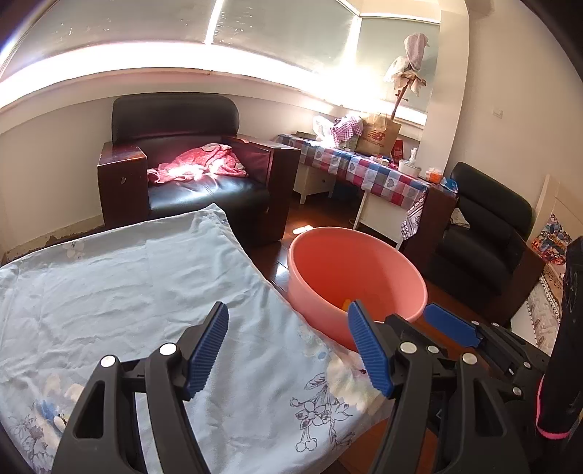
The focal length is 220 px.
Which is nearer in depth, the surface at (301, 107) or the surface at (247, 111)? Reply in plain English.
For the surface at (301, 107) versus the surface at (247, 111), closer to the camera is the surface at (247, 111).
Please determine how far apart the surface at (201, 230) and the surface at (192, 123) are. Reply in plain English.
The segment joining the surface at (201, 230) and the surface at (192, 123) has a length of 41.2 in.
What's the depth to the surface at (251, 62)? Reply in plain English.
From the viewpoint of this photo, the surface at (251, 62) is 46.6 in away.
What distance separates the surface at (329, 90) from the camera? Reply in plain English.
From the lens, the surface at (329, 90) is about 70.8 in away.
